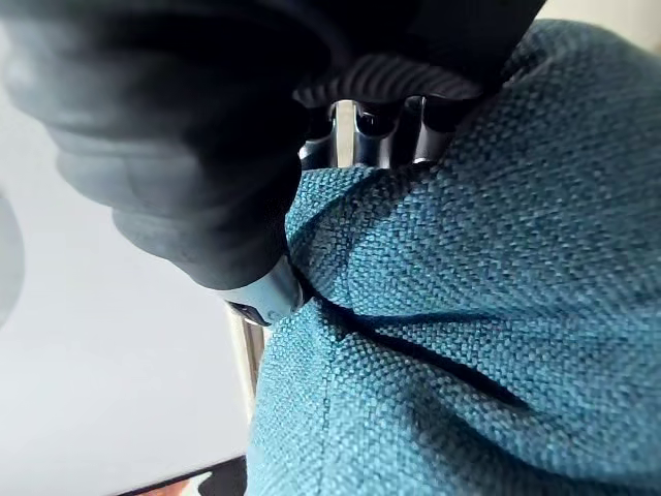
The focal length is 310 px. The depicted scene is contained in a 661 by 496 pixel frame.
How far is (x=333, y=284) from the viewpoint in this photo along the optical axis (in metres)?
0.08

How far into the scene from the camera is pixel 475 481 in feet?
0.22

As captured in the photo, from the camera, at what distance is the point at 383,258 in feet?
0.25

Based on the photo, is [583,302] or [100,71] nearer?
[100,71]

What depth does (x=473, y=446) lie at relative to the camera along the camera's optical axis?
7.1 centimetres

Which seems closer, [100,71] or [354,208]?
[100,71]

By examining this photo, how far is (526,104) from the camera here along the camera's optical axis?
7.3cm

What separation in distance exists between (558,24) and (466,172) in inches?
1.71

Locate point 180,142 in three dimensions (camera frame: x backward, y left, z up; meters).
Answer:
(-0.048, 0.022, 0.018)

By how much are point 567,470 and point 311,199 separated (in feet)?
0.28

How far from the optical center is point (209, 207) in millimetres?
60

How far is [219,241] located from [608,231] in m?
0.08

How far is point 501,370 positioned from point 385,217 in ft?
0.15

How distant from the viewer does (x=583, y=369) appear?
6.7cm

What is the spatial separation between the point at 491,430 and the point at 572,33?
0.10 metres

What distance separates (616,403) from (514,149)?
5.9cm

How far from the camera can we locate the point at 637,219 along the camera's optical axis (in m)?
0.07

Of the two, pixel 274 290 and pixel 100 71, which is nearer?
pixel 100 71

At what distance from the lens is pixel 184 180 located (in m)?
0.05

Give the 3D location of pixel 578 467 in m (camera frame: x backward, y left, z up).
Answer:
(-0.065, -0.054, -0.044)

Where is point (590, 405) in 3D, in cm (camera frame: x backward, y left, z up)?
(-6.6, -5.7, -3.1)
